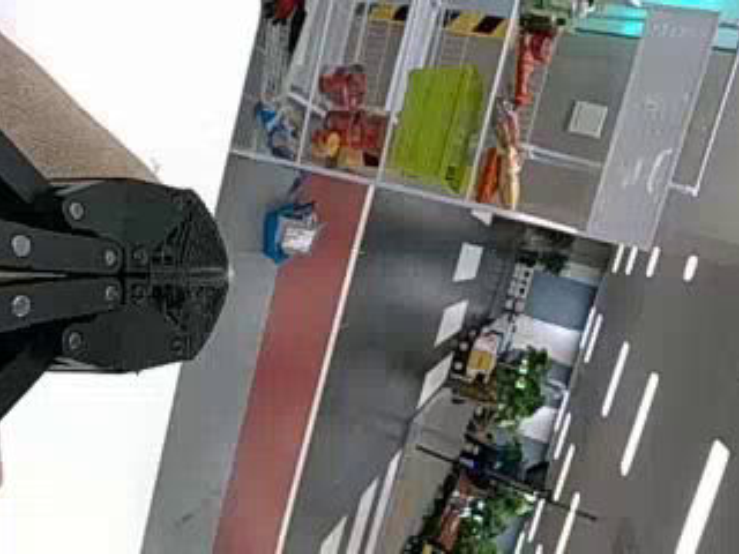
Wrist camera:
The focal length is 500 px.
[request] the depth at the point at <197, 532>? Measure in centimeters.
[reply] ~243.8 centimeters
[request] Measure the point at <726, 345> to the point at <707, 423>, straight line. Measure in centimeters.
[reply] ~66.6 centimeters
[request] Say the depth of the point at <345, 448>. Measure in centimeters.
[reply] ~426.5 centimeters
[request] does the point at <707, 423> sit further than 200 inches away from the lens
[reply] Nope
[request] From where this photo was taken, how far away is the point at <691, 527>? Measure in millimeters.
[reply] ~3515 millimeters
